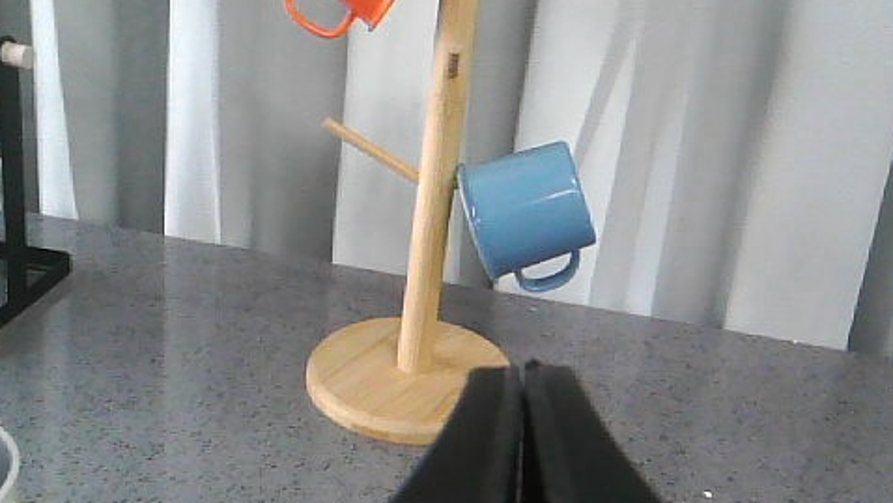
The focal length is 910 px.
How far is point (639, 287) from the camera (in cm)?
71.7
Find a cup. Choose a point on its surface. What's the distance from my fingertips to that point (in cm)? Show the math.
Where the fingertips would meet: at (537, 461), depth: about 11.7 cm
Cup: at (522, 199), depth: about 51.8 cm
Ahead = object depth - fingertip depth = 51.8 - 11.7 = 40.1 cm
Right of the fingertips: about -0.6 cm
Down from the fingertips: about -3.9 cm
Distance = sqrt(ahead^2 + right^2 + down^2) = sqrt(40.1^2 + (-0.6)^2 + (-3.9)^2) = 40.3 cm
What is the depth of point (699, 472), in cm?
54.2
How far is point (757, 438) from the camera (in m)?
0.581
